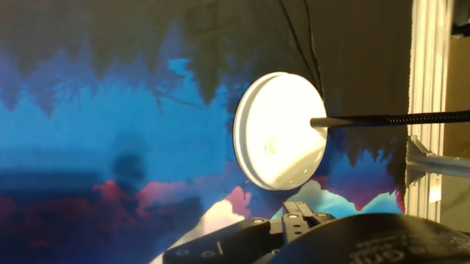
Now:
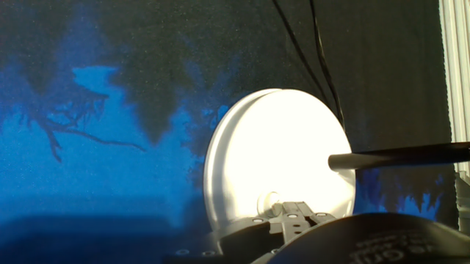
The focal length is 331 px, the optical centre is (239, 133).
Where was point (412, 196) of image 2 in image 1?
[369, 150]
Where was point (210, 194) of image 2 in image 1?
[237, 140]
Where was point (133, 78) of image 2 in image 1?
[197, 66]
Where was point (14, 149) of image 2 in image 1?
[141, 105]
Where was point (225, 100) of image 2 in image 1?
[248, 79]
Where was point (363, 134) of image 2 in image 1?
[338, 104]
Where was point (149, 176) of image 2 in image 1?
[204, 124]
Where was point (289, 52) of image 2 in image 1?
[291, 46]
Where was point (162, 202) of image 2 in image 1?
[210, 139]
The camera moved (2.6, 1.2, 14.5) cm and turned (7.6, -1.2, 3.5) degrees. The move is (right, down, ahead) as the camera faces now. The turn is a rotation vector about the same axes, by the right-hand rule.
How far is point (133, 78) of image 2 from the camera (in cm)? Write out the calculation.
Match in image 1: (197, 66)
Lens distortion: small
Without the rotation = (197, 66) rotated by (-7.6, 1.2, -3.5) degrees = (202, 113)
Parallax in x = 202 - 133 = 69 px
Pixels from centre = 202 - 239 = -37 px
Depth = (focal length * move right - pixels from centre * move ahead) / parallax = (331 * 2.6 - (-37) * 14.5) / 69 = (860.6 - (-536.5)) / 69 = 1397.1 / 69 = 20.2 cm
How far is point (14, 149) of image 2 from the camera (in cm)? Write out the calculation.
Match in image 1: (141, 105)
Lens distortion: small
Without the rotation = (141, 105) rotated by (-7.6, 1.2, -3.5) degrees = (148, 155)
Parallax in x = 148 - 14 = 134 px
Pixels from centre = 148 - 239 = -91 px
Depth = (focal length * move right - pixels from centre * move ahead) / parallax = (331 * 2.6 - (-91) * 14.5) / 134 = (860.6 - (-1319.5)) / 134 = 2180.1 / 134 = 16.3 cm
